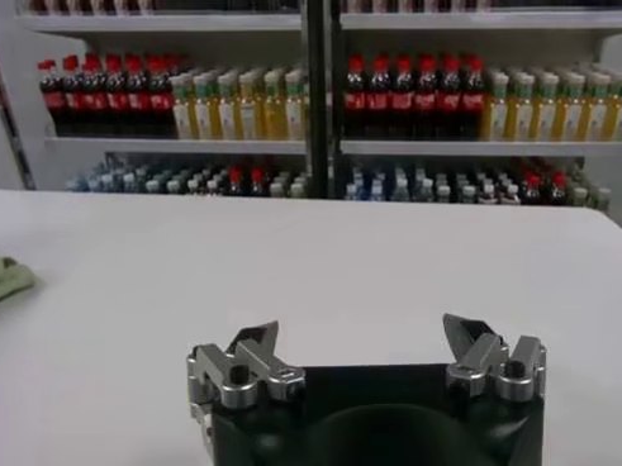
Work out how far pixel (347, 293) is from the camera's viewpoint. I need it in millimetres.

419 millimetres.

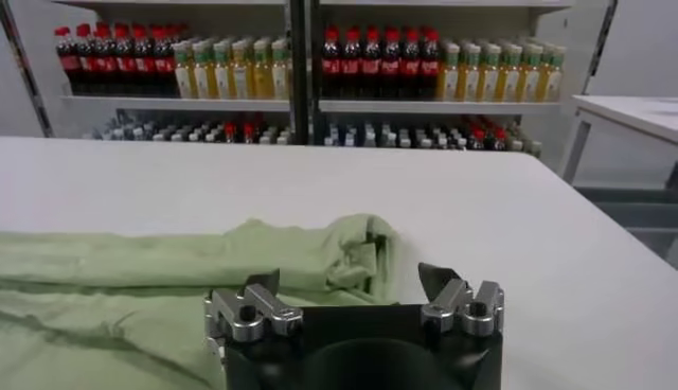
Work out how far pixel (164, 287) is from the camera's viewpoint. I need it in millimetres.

315 millimetres.

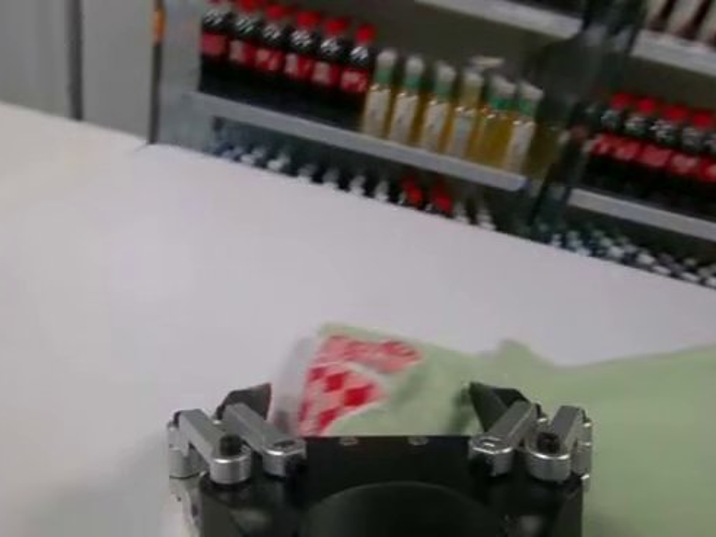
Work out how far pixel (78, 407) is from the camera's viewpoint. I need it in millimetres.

223 millimetres.

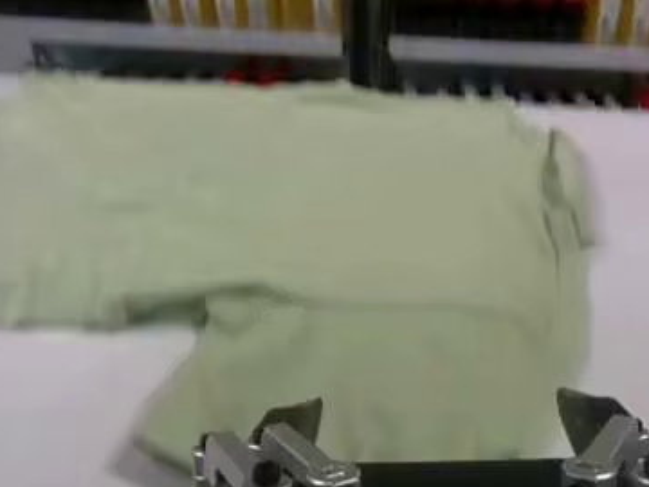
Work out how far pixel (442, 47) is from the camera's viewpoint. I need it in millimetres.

1280 millimetres.

